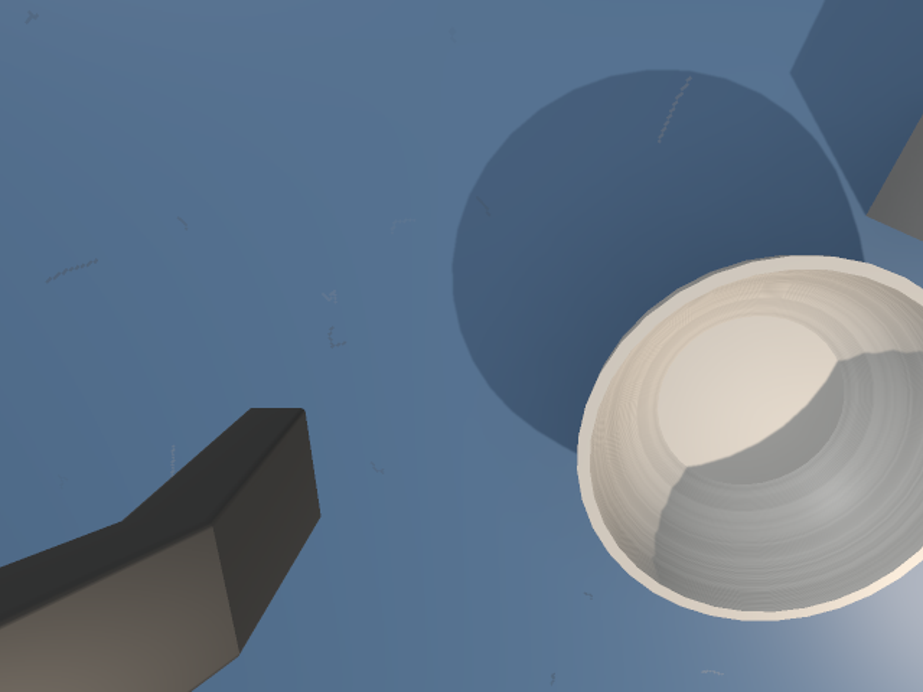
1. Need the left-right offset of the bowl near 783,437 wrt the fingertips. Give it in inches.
right 1.9 inches
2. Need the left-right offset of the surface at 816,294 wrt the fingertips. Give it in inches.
right 2.0 inches
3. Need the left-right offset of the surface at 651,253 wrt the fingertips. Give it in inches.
right 0.4 inches
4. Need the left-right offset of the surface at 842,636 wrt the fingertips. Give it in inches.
right 3.1 inches
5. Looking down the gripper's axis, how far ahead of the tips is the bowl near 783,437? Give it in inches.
3.4 inches
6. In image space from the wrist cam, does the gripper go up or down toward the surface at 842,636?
down
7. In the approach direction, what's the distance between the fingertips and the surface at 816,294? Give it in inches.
3.1 inches
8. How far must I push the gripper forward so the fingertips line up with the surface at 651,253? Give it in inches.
3.5 inches
